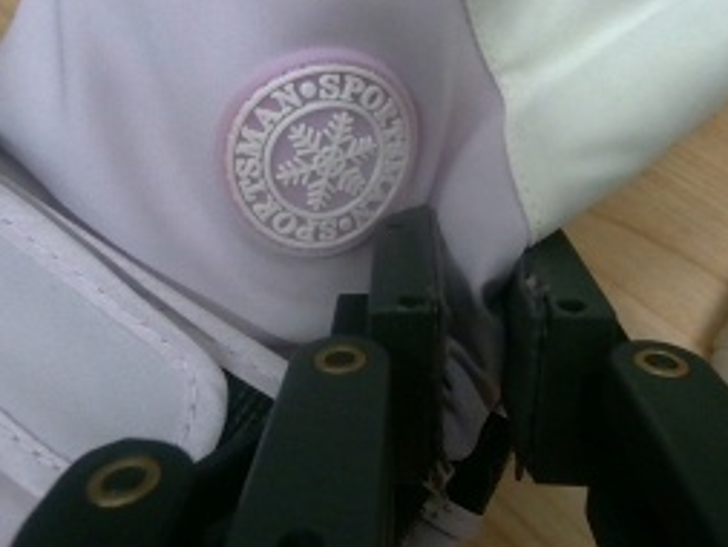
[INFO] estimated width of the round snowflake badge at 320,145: 0.026 m.
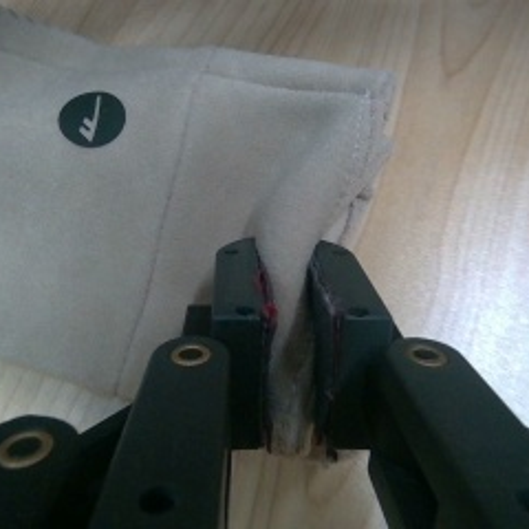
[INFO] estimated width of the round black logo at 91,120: 0.019 m.
